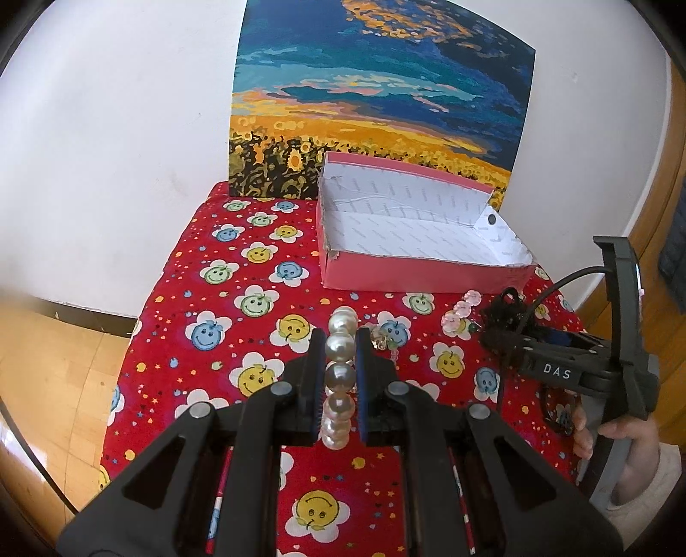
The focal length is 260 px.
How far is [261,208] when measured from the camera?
35.7 cm

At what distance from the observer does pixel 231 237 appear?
0.296m

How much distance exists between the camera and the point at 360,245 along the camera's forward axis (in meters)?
0.313

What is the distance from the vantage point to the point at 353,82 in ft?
0.976

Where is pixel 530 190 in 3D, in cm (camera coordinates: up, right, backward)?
(18.9, 43.7, -46.2)

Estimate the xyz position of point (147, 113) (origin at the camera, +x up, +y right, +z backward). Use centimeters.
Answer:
(28.0, -33.5, -30.4)

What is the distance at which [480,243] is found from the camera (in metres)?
0.378

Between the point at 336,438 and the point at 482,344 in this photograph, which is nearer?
the point at 336,438

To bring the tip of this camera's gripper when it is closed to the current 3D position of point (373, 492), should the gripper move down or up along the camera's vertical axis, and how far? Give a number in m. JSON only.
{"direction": "down", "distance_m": 0.106}

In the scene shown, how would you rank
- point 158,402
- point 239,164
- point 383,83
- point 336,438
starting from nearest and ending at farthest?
point 336,438 < point 158,402 < point 383,83 < point 239,164

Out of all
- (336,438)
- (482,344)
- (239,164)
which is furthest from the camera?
(239,164)

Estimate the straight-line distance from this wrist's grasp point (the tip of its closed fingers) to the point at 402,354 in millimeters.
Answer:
104

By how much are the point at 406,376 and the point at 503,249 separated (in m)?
0.279

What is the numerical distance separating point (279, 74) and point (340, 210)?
22.3cm

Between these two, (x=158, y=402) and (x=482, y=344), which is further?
(x=482, y=344)

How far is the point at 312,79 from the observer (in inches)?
11.42

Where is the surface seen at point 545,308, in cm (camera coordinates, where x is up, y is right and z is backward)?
(-5.0, 29.1, -28.4)

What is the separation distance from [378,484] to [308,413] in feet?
0.384

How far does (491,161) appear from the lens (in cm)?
37.8

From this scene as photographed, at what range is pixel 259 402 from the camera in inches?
2.73

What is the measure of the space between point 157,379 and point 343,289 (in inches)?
7.39

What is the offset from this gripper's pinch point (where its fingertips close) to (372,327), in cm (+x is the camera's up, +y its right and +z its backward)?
(-1.3, 3.0, -9.5)

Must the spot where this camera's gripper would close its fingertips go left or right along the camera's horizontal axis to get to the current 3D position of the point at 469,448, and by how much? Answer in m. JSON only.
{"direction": "right", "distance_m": 0.035}

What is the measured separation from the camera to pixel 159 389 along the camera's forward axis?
149 mm

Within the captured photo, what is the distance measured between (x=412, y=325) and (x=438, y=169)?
28.0cm
